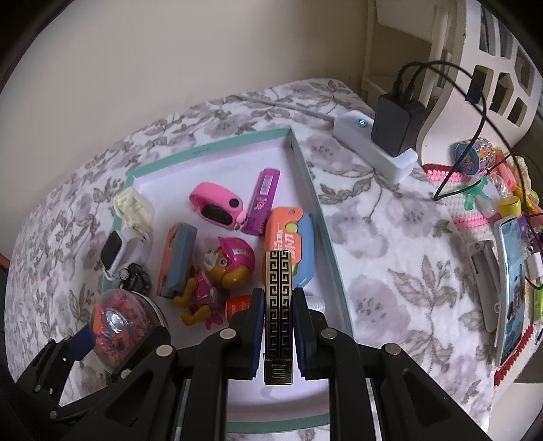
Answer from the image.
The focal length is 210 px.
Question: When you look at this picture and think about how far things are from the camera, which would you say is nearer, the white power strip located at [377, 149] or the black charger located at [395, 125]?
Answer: the black charger

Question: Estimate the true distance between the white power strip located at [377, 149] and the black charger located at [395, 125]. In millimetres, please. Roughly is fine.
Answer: 46 mm

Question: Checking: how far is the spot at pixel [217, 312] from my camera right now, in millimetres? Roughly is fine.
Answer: 154 mm

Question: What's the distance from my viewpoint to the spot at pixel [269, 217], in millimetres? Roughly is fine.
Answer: 184 mm

